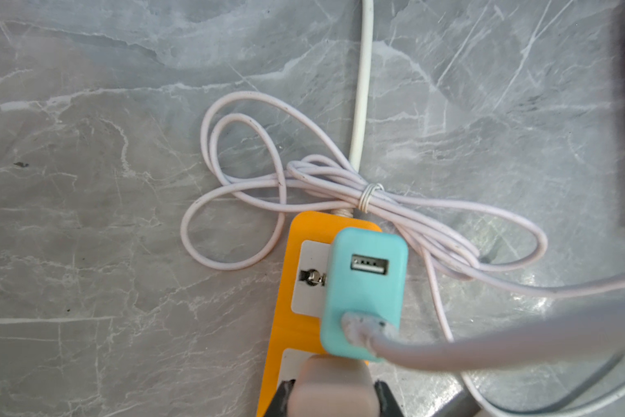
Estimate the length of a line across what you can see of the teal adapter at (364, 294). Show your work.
True size ≈ 2.7 cm
Endpoints: (326, 290), (402, 299)
Apparent size = √((402 - 326)² + (299 - 290)²) = 77 px
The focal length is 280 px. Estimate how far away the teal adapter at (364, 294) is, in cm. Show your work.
Distance = focal length · true size / apparent size = 280 · 2.7 / 77 = 9.8 cm
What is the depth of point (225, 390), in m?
0.16
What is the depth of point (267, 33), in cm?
18.5
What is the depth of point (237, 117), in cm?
17.6
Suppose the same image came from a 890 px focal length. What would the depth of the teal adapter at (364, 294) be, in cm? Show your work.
Distance = focal length · true size / apparent size = 890 · 2.7 / 77 = 31.2 cm
